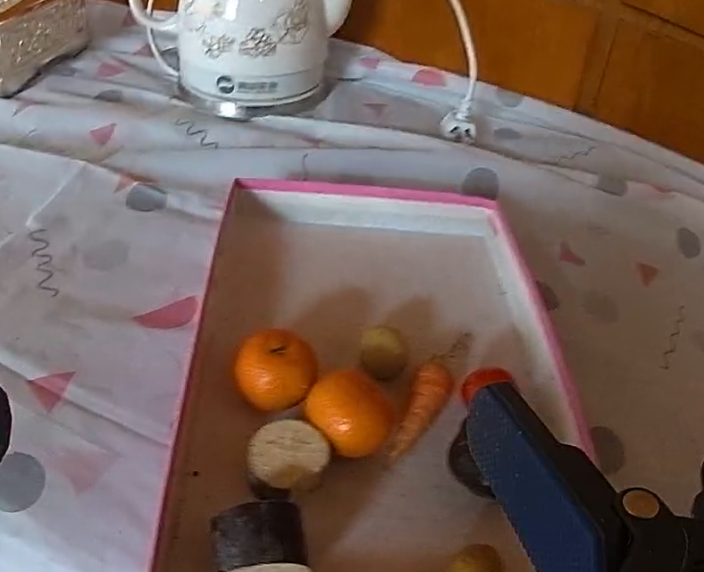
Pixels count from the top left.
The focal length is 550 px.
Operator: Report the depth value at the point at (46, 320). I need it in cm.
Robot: 27.6 cm
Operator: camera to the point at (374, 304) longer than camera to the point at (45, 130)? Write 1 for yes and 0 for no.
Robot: 0
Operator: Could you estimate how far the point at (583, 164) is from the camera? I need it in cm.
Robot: 50.9 cm
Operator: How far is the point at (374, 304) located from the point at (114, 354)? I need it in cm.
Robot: 15.1 cm
